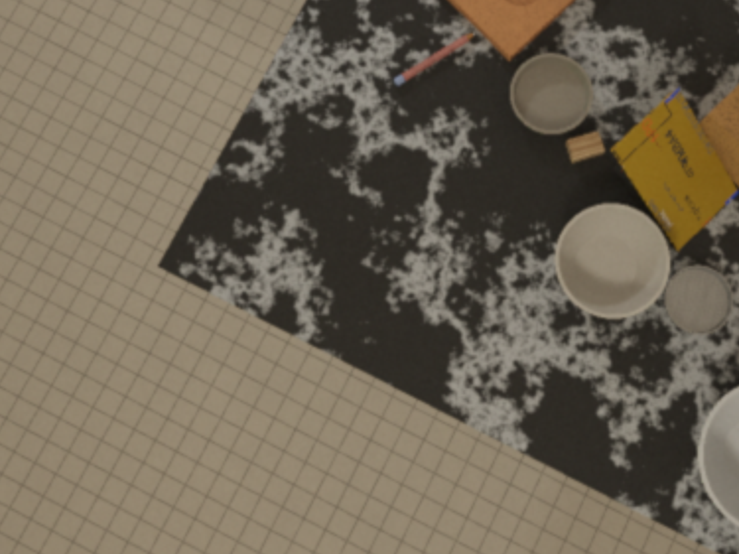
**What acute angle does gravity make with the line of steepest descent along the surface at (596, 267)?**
90 deg

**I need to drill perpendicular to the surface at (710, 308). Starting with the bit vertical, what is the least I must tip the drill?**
0 deg

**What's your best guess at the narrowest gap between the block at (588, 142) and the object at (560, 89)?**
0.4 inches

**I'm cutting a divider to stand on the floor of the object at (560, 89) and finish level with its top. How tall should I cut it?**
0.6 inches

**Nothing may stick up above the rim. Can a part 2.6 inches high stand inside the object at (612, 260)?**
No

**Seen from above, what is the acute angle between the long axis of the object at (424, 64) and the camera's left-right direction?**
33 deg

